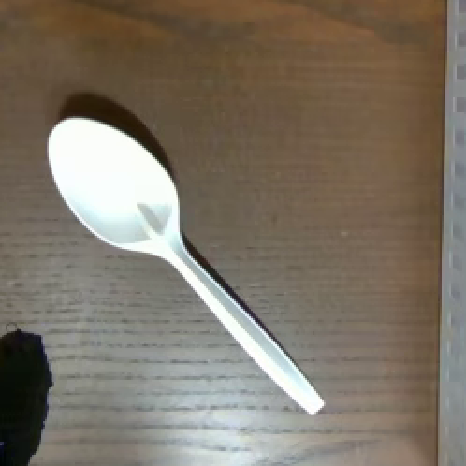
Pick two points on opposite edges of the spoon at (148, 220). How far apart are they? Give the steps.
Physical size ≈ 15.5 cm
Endpoints: (55, 127), (308, 380)
Size in pixels = √((308 - 55)² + (380 - 127)²) = 358 px
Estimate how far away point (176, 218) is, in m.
0.247
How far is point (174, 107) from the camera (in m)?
0.249
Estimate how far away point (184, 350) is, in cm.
26.2
